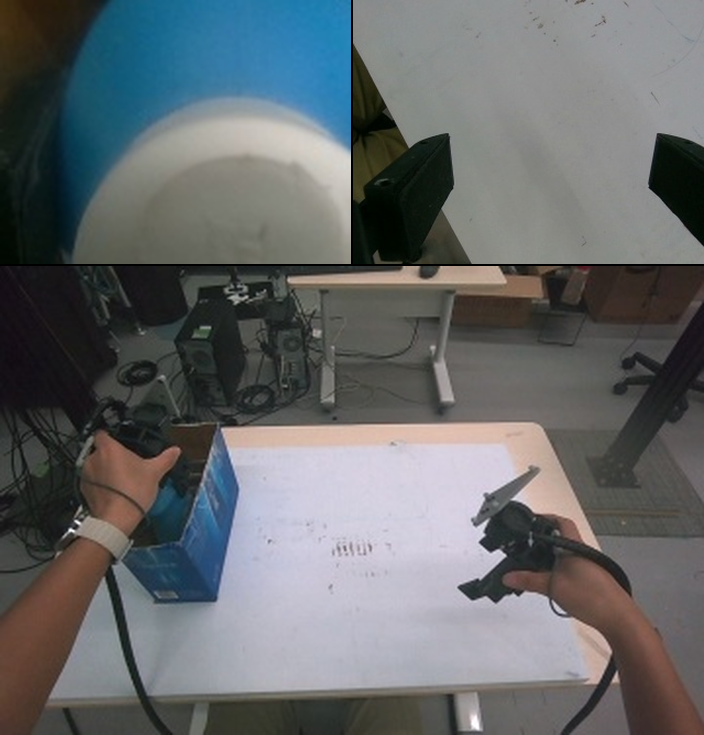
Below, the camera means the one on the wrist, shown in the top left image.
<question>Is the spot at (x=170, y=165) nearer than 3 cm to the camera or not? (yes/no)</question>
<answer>no</answer>
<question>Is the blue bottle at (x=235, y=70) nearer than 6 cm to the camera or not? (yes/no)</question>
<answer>no</answer>
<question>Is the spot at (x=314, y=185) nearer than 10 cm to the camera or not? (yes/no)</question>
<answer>yes</answer>
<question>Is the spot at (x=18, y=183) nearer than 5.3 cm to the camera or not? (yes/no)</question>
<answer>no</answer>
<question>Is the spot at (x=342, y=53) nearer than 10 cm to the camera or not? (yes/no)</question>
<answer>yes</answer>
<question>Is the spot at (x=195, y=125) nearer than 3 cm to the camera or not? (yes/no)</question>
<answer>no</answer>
